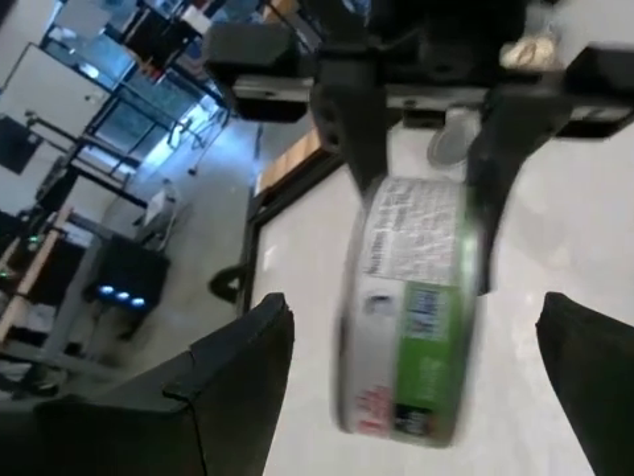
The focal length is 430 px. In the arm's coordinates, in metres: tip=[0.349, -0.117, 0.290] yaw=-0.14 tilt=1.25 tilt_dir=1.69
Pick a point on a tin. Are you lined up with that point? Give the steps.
Tin: pixel (410, 317)
Going straight down, the gripper lands at: (414, 316)
Error right in the image ≈ 0.001 m
Error up in the image ≈ -0.004 m
Image right, in the arm's axes = (cos(yaw), sin(yaw)) = (cos(-0.14), sin(-0.14)) = (0.990, -0.140)
Image up, in the arm's axes = (-sin(yaw), cos(yaw)) = (0.140, 0.990)
Move = error right * image right + error up * image up = 0.001 * (0.990, -0.140) + (-0.004) * (0.140, 0.990) = (0.000, -0.004) m
Goal = tip + move = (0.349, -0.117) + (0.000, -0.004) = (0.349, -0.121) m
Distance to move = sqrt(0.000^2 + (-0.004)^2) = 0.004 m
Lined up (within 0.02 m)? 0.004 < 0.02, so yes
